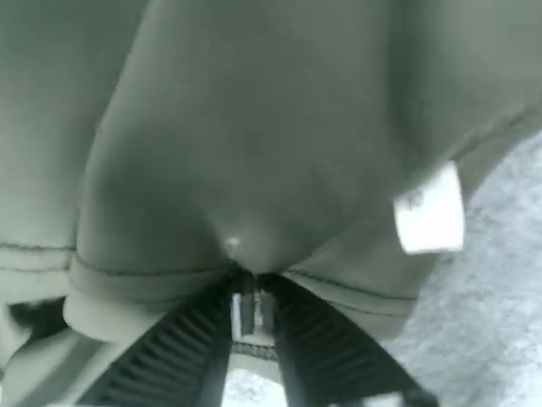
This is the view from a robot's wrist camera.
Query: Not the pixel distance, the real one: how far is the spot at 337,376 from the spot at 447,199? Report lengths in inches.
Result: 2.2 in
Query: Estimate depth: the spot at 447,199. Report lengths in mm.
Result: 115 mm
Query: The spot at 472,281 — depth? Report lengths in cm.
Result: 14.6 cm
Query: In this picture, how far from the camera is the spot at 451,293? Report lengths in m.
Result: 0.148 m
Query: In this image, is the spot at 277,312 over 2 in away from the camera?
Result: Yes
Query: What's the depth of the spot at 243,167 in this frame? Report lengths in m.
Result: 0.111 m
